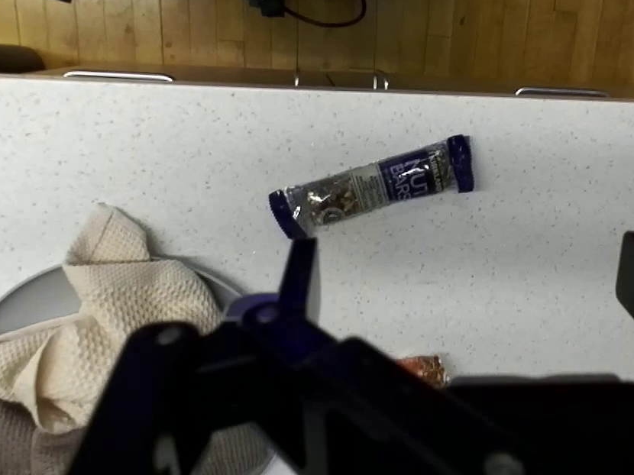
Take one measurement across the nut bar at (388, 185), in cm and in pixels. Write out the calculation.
Physical span ≈ 15.0 cm
Endpoints: (289, 215), (472, 160)
Apparent span = √((472 - 289)² + (215 - 160)²) = 191 px
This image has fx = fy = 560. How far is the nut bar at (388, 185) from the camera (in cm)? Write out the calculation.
Depth = focal length × physical span / apparent span = 560 × 15.0 / 191 = 44.0 cm
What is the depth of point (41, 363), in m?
0.378
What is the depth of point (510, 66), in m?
1.333
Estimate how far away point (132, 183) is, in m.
0.431
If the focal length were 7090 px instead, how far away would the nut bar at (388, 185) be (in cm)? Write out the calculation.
Depth = focal length × physical span / apparent span = 7090 × 15.0 / 191 = 556.8 cm
